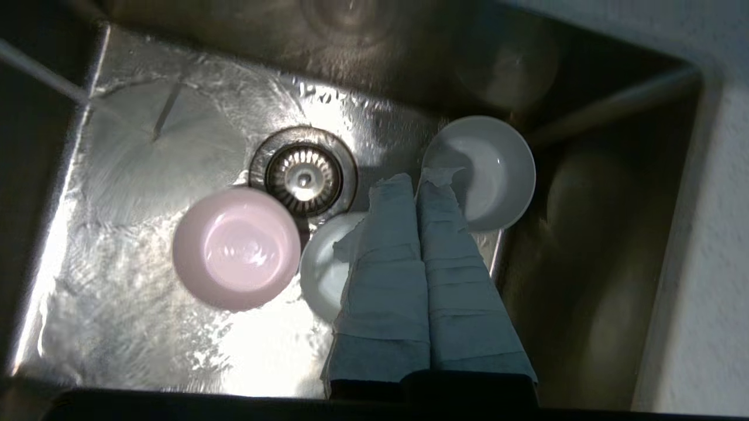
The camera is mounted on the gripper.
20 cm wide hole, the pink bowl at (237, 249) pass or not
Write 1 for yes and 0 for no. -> 1
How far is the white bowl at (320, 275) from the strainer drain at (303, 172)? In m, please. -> 0.12 m
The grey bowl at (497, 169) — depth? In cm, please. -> 43 cm
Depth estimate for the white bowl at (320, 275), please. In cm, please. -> 41 cm
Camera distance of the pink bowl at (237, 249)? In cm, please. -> 41 cm
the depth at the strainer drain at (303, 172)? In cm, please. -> 42 cm
